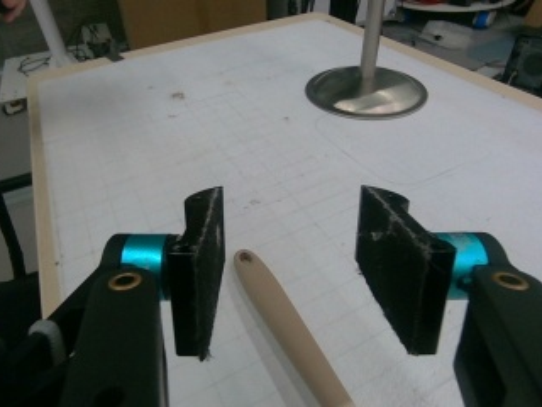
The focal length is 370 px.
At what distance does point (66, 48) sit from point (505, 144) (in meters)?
2.49

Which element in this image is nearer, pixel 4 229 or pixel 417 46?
pixel 4 229

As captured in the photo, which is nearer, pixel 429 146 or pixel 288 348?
pixel 288 348

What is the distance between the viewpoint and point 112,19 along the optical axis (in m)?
2.29

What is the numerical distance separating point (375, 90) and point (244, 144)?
0.594 ft

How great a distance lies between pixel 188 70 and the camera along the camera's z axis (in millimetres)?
541

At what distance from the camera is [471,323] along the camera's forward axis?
7.2cm

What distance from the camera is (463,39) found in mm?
2397

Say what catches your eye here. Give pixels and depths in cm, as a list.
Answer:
- slim tan wooden handle (285,331): 22.1 cm

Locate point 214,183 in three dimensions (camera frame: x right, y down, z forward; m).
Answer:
(-0.053, -0.018, 0.339)

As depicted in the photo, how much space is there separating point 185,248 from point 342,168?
0.29 m

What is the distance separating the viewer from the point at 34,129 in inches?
16.93

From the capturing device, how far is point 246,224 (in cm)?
29.9

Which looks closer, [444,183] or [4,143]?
[444,183]

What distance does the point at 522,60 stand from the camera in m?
1.47

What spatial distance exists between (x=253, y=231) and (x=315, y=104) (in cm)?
21.7

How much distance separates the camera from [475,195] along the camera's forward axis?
0.32 m

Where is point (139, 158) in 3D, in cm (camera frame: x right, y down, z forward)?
(-13.6, -4.6, 37.4)
